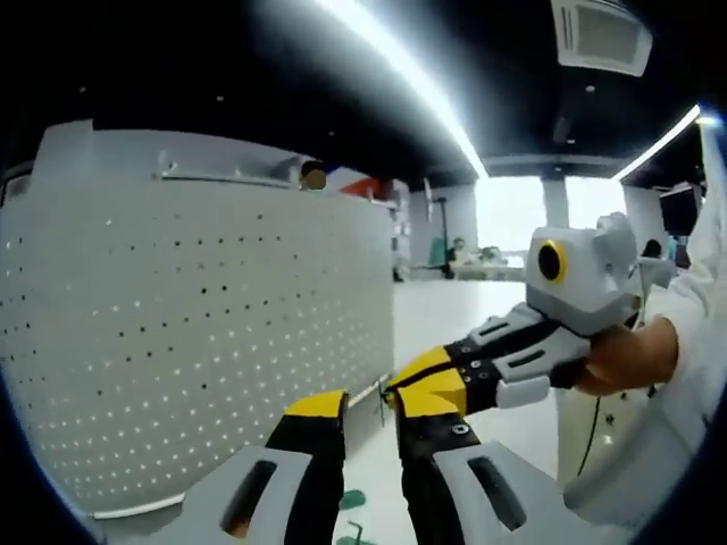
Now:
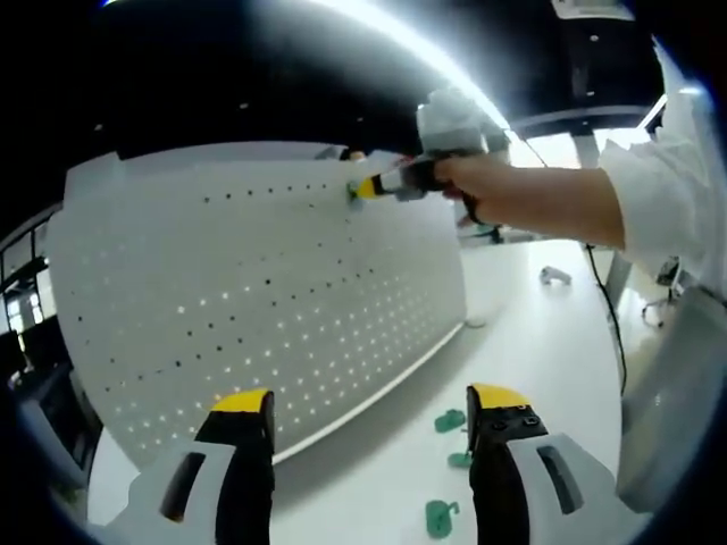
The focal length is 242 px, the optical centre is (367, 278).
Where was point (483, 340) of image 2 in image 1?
hidden
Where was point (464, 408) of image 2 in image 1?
[366, 486]
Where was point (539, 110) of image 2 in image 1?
[514, 151]
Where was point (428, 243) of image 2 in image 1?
[353, 290]
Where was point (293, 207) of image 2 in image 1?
[178, 241]
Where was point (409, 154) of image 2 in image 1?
[373, 177]
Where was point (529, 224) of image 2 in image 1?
moved
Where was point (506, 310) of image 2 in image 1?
hidden
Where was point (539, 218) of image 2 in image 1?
moved
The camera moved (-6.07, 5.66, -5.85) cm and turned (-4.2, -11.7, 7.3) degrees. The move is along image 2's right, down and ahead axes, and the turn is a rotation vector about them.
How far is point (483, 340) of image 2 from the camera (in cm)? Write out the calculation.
Same point in image 1: hidden, so can't triangulate
Depth ≈ 46.4 cm
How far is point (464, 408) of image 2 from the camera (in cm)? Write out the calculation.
Same point in image 1: (366, 486)
Lens distortion: too large to triangulate
Depth ≈ 29.1 cm
